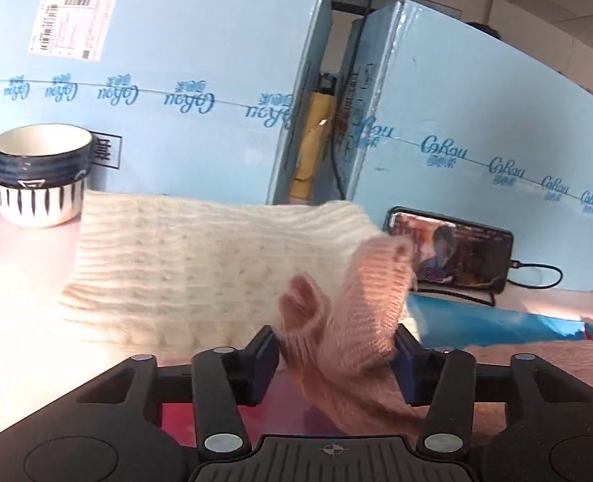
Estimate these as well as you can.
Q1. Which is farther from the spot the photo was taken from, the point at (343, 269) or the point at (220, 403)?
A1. the point at (343, 269)

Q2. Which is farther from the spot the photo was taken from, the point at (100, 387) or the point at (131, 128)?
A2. the point at (131, 128)

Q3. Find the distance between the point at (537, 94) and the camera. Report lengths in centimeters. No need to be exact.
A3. 33 centimeters

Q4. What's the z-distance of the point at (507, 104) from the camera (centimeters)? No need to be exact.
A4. 33 centimeters

